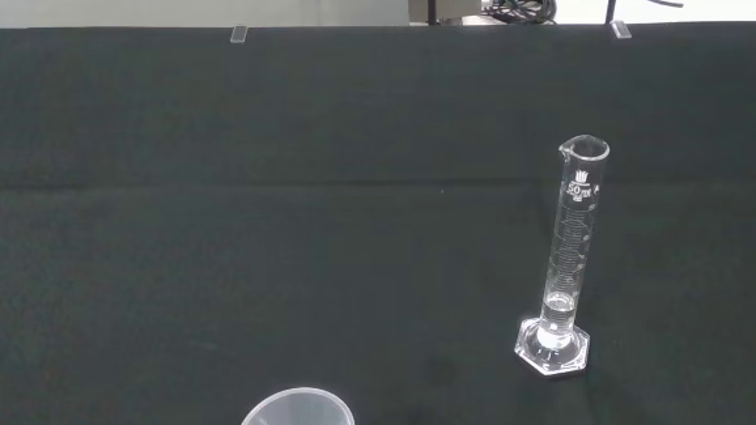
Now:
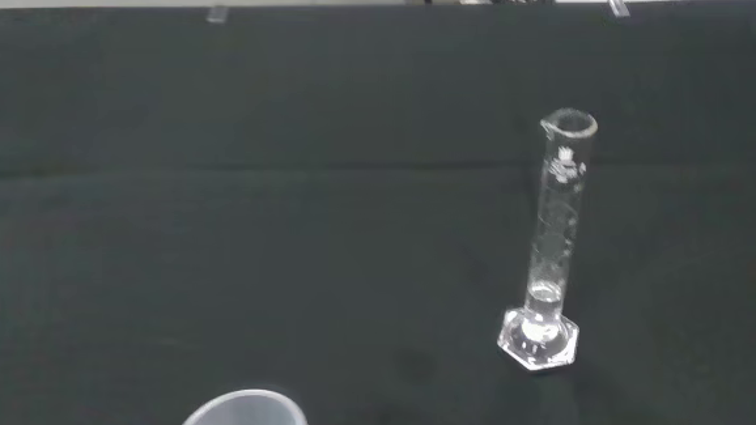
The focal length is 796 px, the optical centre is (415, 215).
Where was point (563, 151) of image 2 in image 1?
[579, 173]
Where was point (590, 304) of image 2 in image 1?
[600, 312]
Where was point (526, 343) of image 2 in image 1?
[541, 350]
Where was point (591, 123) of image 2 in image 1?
[605, 148]
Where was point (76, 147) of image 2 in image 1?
[113, 163]
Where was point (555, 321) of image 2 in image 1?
[568, 329]
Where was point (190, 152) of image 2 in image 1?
[221, 169]
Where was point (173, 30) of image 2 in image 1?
[199, 52]
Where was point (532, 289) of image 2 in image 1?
[548, 300]
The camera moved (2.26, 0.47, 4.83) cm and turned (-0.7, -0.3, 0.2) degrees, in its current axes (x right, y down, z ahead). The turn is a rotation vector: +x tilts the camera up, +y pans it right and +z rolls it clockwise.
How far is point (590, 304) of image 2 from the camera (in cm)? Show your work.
Match in image 1: (600, 312)
Lens distortion: small
Corrected for the turn = (600, 312) rotated by (0.7, 0.3, -0.2) degrees = (604, 302)
Shift in x = 604 − 590 = 14 px
Pixels from centre = 604 − 415 = 189 px
Depth = (focal length × move right − pixels from centre × move ahead) / shift = (796 × 2.26 − 189 × 4.83) / 14 = (1798.96 − 912.87) / 14 = 886.09 / 14 = 63.3 cm
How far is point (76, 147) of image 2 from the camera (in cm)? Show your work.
Match in image 1: (113, 163)
Lens distortion: small
Corrected for the turn = (113, 163) rotated by (0.7, 0.3, -0.2) degrees = (117, 154)
Shift in x = 117 − 76 = 41 px
Pixels from centre = 117 − 415 = -298 px
Depth = (focal length × move right − pixels from centre × move ahead) / shift = (796 × 2.26 − (-298) × 4.83) / 41 = (1798.96 − (-1439.34)) / 41 = 3238.3 / 41 = 79.0 cm
